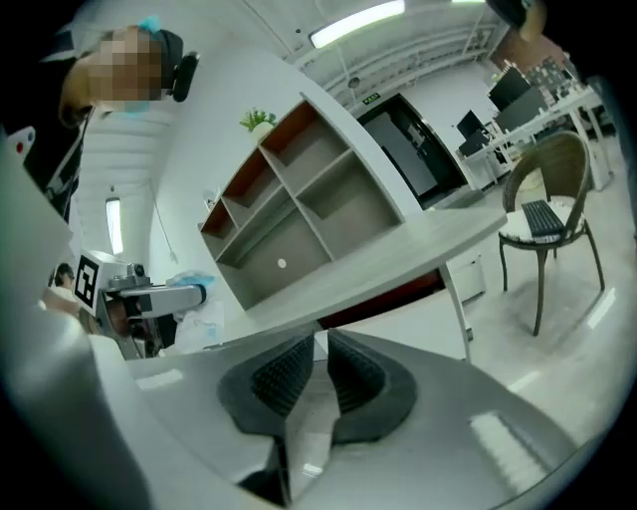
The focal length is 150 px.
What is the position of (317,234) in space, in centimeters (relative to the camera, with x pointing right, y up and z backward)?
(-0.5, 6.2, -51.7)

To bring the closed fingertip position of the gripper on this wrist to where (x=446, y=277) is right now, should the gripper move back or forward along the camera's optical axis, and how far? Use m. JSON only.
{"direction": "forward", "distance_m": 0.056}

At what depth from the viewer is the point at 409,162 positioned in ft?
10.119

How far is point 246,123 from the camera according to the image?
0.484 m

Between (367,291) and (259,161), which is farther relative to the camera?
(259,161)

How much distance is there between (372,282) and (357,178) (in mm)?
490

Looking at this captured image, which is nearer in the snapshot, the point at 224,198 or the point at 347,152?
the point at 347,152

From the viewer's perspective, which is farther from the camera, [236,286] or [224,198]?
[236,286]

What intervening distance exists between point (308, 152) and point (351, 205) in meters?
0.300

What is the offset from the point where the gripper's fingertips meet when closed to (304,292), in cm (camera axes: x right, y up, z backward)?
(-2.9, -4.8, -26.5)

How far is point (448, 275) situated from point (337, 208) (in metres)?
0.492

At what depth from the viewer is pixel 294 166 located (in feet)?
2.004

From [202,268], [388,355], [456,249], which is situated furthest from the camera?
[202,268]

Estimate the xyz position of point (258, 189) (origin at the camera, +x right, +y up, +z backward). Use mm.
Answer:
(-306, 319, -702)

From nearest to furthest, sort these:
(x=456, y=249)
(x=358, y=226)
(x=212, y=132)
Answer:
(x=456, y=249) → (x=358, y=226) → (x=212, y=132)

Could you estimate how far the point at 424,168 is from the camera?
2993mm

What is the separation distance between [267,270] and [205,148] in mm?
940

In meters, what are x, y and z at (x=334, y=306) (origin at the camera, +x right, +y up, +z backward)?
(0.021, -0.068, -0.183)

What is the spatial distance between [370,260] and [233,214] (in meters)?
0.664

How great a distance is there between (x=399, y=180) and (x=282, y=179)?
0.433 m

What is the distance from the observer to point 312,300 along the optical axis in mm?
260

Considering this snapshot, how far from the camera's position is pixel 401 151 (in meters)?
3.068

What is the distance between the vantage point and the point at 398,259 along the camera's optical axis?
0.193 m

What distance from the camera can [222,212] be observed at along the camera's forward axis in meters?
0.751

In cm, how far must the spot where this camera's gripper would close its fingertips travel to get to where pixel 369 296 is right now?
8.5

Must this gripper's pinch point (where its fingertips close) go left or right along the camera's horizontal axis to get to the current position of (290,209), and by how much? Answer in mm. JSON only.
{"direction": "left", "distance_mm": 121}

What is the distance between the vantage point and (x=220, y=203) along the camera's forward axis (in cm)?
67.9
